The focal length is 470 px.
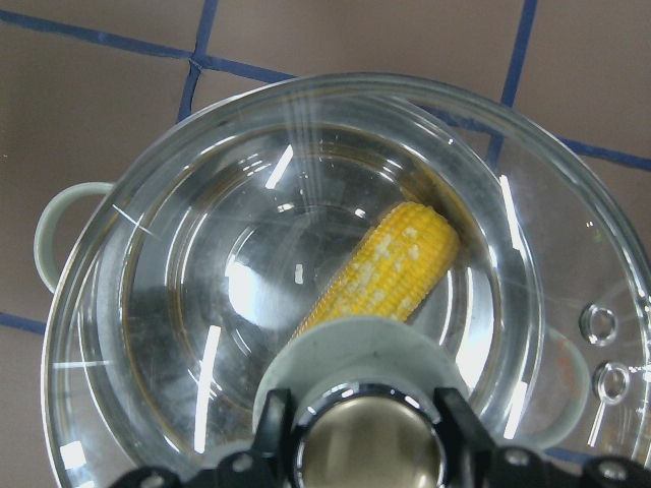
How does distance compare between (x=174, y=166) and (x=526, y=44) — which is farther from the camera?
(x=526, y=44)

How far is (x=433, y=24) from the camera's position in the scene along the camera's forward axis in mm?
363

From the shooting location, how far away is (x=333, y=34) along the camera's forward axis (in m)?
0.366

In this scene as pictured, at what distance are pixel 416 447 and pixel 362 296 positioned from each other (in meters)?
0.159

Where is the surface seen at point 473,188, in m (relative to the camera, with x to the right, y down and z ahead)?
(0.069, -0.026, 0.224)

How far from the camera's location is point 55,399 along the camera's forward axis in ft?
0.583

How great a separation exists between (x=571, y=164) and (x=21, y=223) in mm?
396

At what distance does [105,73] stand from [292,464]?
35.4 cm

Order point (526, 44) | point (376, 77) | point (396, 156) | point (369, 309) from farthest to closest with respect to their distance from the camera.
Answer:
1. point (526, 44)
2. point (369, 309)
3. point (396, 156)
4. point (376, 77)

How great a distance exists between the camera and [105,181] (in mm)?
377

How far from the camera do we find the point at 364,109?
19.6cm

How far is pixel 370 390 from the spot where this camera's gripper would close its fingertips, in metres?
0.039

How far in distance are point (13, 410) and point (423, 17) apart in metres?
0.458

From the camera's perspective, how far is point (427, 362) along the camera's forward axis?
0.481ft

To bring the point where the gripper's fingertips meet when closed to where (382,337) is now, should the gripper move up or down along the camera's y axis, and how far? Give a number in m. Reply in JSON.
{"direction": "up", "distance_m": 0.029}

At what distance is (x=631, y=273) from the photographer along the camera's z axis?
0.189 metres

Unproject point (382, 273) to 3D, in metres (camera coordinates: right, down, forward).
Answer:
(0.033, 0.018, 0.279)

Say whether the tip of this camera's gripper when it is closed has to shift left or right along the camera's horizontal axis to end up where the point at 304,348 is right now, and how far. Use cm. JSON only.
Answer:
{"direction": "left", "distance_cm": 1.9}

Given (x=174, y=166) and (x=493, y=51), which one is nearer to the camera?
(x=174, y=166)

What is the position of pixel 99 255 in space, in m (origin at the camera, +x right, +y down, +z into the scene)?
(-0.089, 0.005, 0.184)

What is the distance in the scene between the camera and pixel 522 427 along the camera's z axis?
26.3 cm

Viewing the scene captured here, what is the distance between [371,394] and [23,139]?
0.380 meters

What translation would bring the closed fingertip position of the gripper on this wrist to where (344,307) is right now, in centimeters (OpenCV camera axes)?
(-0.2, -2.0, 12.3)

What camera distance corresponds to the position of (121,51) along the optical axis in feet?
1.216

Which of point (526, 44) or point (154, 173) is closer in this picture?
point (154, 173)

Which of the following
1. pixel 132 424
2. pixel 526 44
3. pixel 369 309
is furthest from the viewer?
pixel 526 44

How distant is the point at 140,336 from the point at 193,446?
5.9cm
